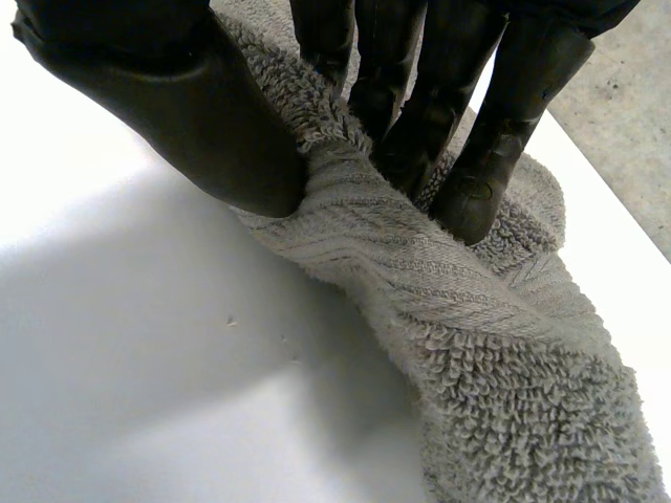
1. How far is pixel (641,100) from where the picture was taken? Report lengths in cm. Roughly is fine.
Somewhere near 53 cm.
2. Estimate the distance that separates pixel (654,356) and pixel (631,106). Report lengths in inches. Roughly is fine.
The distance is about 14 in.
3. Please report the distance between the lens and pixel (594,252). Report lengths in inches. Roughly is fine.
Approximately 15 in.
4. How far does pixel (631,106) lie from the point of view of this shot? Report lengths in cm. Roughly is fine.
Its depth is about 53 cm.
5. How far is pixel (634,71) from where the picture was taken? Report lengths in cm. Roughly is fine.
Roughly 52 cm.
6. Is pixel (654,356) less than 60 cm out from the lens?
yes
